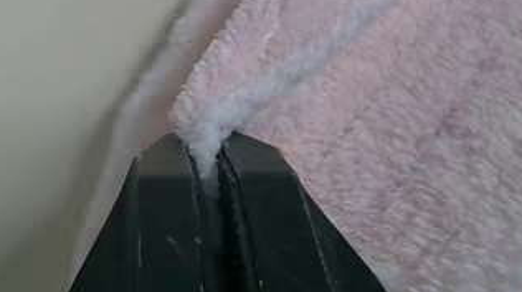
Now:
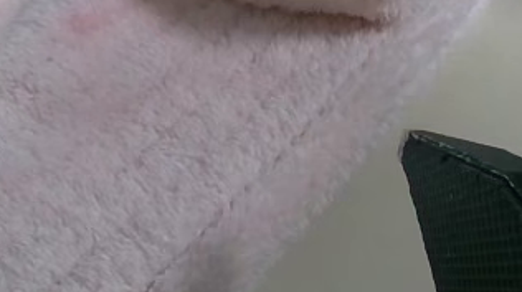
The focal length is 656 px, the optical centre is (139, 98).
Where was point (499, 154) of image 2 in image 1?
on the gripper
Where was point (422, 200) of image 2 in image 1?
on the gripper
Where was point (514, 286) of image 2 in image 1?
on the gripper
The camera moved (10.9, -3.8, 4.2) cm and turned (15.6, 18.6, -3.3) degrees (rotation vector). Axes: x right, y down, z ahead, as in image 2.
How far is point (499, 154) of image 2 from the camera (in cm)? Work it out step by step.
In image 1: it moves with the camera, so can't triangulate
Depth ≈ 8.4 cm
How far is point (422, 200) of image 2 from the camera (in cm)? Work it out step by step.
In image 1: it moves with the camera, so can't triangulate
Depth ≈ 9.7 cm
